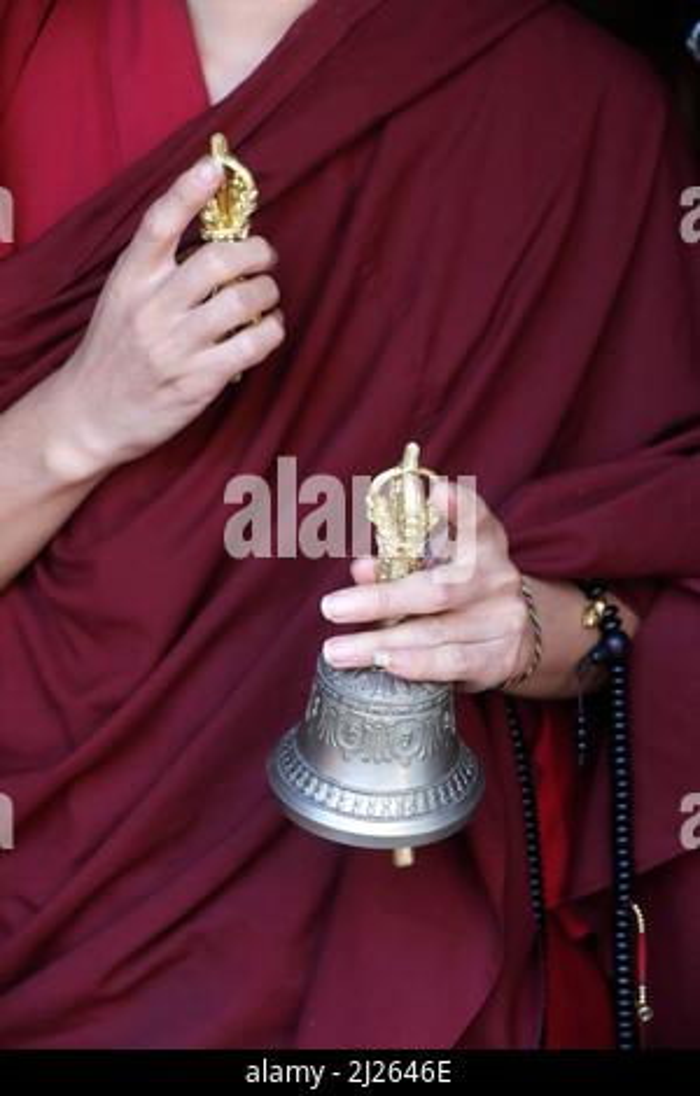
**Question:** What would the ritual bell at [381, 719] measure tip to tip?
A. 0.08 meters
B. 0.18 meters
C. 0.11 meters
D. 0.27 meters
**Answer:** B. 0.18 meters

